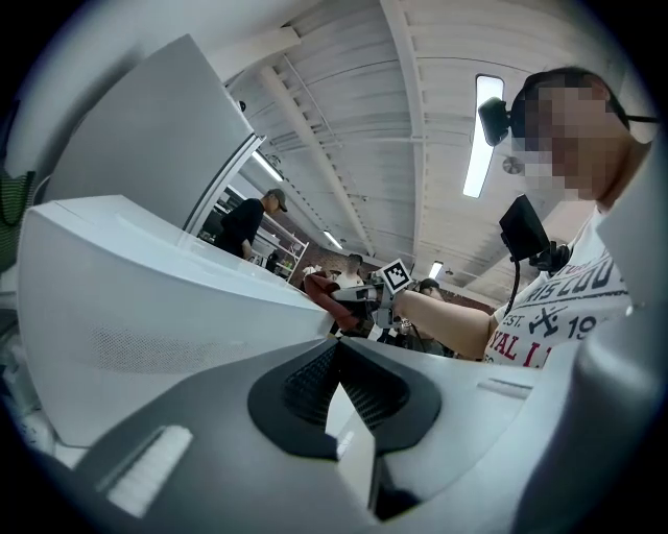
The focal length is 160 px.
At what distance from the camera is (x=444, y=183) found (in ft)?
5.832

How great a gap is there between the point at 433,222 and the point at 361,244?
226.7cm

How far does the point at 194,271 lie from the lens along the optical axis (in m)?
0.123

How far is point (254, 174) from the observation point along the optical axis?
3.615 metres

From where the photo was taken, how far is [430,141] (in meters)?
1.205

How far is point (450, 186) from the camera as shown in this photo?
176.1 centimetres

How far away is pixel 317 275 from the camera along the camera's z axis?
38.0cm

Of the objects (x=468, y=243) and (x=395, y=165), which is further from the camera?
(x=468, y=243)

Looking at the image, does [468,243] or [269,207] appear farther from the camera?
[468,243]

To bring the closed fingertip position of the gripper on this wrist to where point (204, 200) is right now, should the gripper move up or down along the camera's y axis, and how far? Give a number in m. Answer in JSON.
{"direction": "up", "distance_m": 0.297}

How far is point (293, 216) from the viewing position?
4.247m

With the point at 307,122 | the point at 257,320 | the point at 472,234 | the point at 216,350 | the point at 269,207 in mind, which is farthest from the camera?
the point at 472,234

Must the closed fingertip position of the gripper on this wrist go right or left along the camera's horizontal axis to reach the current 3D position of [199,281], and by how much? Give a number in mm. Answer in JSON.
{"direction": "left", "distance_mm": 127}

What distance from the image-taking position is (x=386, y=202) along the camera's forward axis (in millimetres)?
2822

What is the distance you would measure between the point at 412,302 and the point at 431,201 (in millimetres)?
2588

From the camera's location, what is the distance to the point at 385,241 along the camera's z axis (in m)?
4.337

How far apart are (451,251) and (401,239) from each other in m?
1.247

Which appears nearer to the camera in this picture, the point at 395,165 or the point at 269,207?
the point at 269,207

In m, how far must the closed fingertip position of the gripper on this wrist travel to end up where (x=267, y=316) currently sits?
0.125

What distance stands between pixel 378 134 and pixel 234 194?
296.9cm

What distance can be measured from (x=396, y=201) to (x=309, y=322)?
293.7 centimetres

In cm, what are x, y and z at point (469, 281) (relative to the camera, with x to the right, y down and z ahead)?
(390.2, 47.9, 377.3)

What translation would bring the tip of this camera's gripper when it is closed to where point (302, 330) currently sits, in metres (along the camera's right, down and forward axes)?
(-0.067, 0.064, 0.157)

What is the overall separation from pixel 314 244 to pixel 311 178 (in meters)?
2.035

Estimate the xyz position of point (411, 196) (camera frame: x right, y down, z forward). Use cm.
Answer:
(127.2, -113.2, 234.9)

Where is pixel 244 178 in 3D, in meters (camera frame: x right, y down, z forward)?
(-2.334, -2.228, 3.465)

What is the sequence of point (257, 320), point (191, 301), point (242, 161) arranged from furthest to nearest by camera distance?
point (242, 161) → point (257, 320) → point (191, 301)
